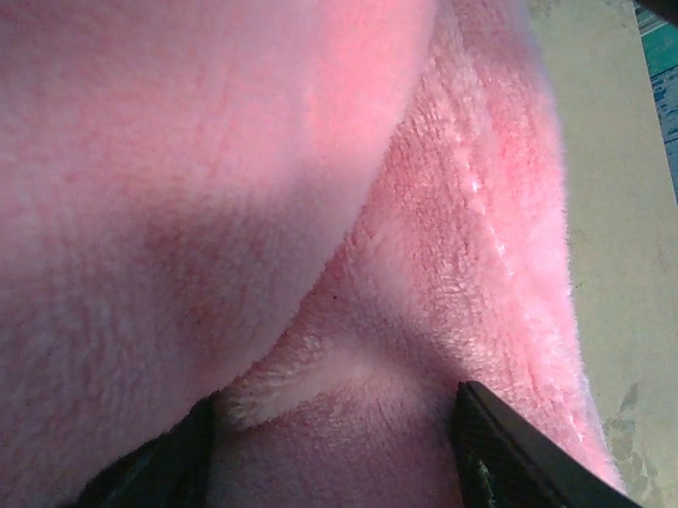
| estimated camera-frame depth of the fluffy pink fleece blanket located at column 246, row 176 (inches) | 3.0 |
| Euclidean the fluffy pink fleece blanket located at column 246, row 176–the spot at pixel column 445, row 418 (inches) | 2.3 |
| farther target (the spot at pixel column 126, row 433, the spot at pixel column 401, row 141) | spot at pixel column 401, row 141 |
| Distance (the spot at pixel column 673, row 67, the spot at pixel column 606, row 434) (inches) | 17.1 |
